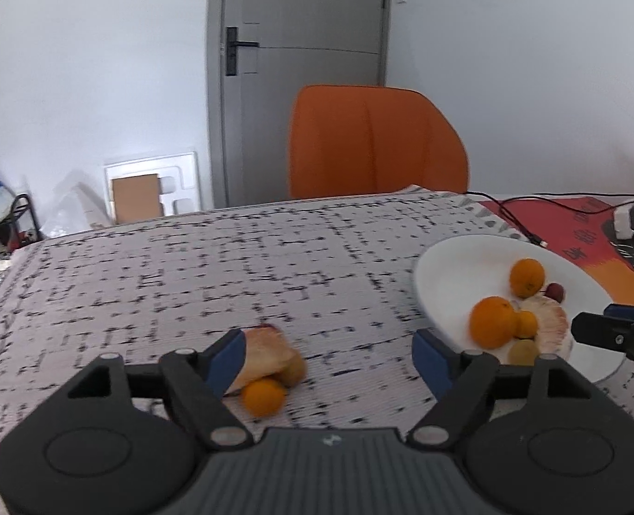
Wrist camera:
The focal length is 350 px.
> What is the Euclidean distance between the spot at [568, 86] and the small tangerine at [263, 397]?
101.8 centimeters
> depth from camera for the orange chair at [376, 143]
77.2 centimeters
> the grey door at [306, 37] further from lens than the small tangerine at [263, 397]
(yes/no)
yes
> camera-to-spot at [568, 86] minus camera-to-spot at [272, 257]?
31.3 centimeters
